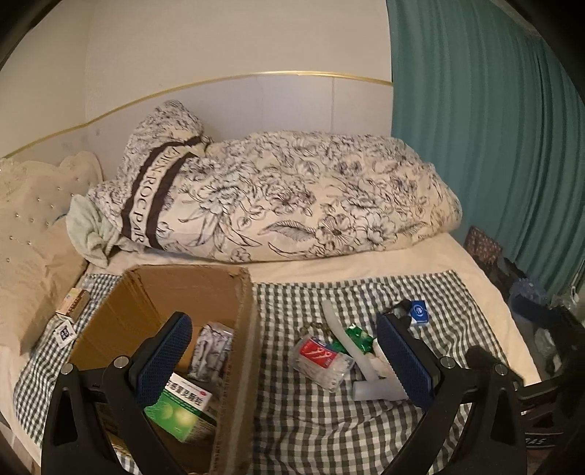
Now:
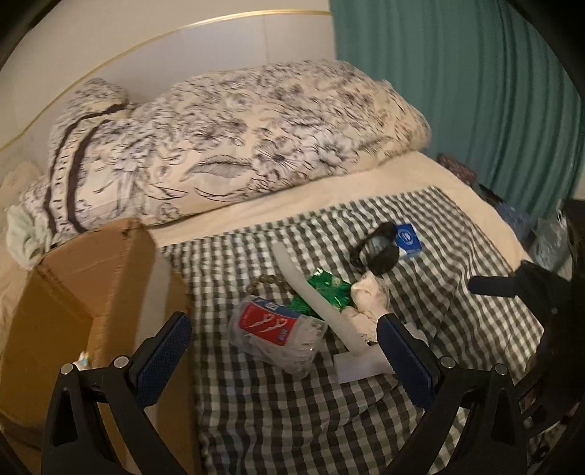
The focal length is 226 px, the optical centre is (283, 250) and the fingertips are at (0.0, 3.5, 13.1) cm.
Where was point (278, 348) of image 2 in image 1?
[321, 371]
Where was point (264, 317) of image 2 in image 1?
[317, 349]
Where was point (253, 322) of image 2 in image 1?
[310, 351]
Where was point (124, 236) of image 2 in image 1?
[231, 278]
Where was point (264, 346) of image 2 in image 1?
[310, 369]
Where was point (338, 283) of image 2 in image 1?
[365, 336]
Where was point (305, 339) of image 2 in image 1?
[339, 368]
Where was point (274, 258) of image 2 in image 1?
[322, 311]
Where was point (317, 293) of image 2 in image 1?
[350, 339]
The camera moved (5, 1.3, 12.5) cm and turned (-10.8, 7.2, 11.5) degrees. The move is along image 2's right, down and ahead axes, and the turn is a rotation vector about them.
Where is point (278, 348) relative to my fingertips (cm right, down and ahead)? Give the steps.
Same point in image 1: (321, 371)
Lens distortion: too large to triangulate
Depth by eye ≈ 19.0 cm
Right of the camera ≈ -0.4 cm
Down from the camera ≈ 8.8 cm
Offset = (right, down, depth) - fingertips = (-0.4, 8.8, 19.0) - (0.0, 3.5, 13.1) = (-0.4, 5.3, 5.9) cm
Would closing now pinch that exact spot? no
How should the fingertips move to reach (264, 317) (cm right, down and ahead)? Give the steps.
Same point in image 1: (317, 349)
Lens distortion: too large to triangulate
Depth by eye ≈ 20.6 cm
Right of the camera = (x - centre x) × depth / focal length = (264 - 283) × 20.6 / 226 = -1.7 cm
Down from the camera = (y - centre y) × depth / focal length = (317 - 250) × 20.6 / 226 = 6.1 cm
Offset = (right, down, depth) - fingertips = (-1.7, 6.1, 20.6) - (0.0, 3.5, 13.1) = (-1.7, 2.6, 7.5) cm
Would closing now pinch that exact spot? no
